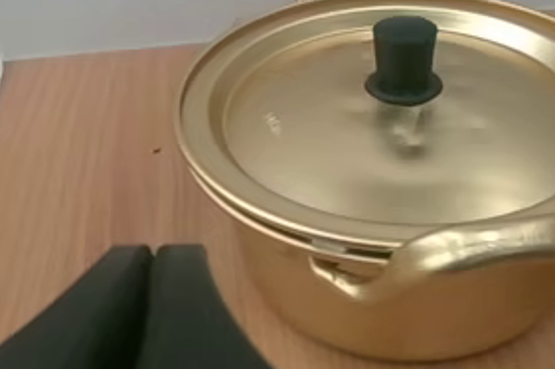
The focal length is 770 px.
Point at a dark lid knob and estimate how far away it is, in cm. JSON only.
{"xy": [403, 81], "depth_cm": 27.3}
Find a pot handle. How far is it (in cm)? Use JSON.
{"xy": [478, 245], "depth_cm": 19.2}
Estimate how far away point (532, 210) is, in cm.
22.8
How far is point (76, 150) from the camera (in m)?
0.403
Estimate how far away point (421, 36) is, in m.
0.264
